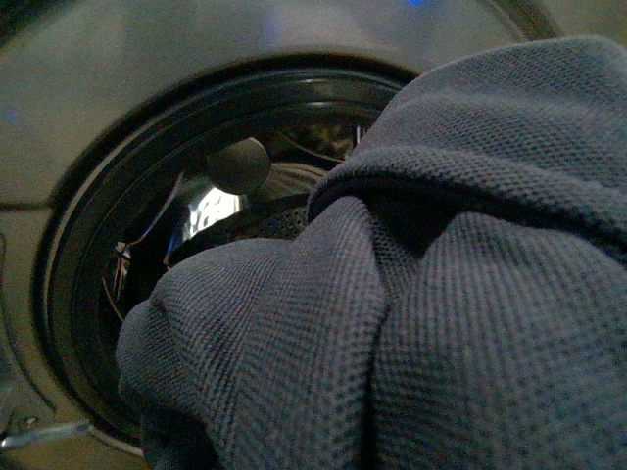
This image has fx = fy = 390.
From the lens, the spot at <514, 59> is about 7.5 cm away.
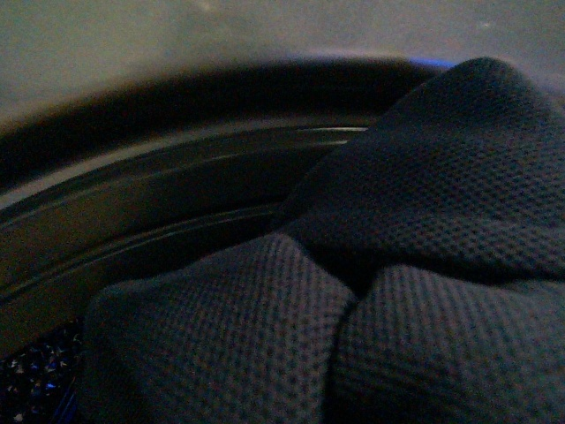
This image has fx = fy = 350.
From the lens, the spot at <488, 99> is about 6.7 cm away.
